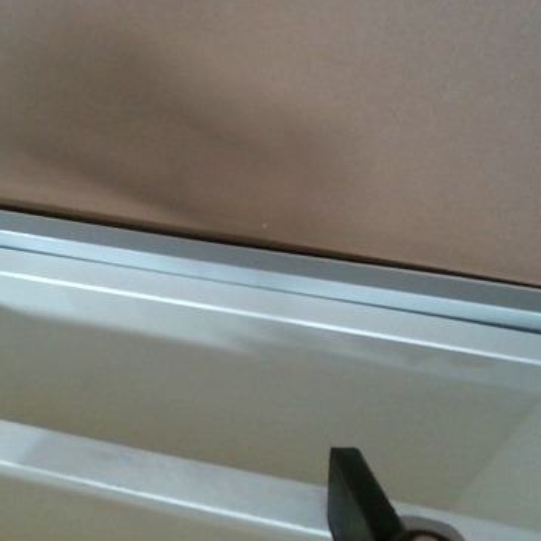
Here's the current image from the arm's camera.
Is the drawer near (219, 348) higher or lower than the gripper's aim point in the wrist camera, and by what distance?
up 0.03 m
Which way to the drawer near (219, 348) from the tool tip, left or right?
right
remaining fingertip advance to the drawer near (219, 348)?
0.05 m
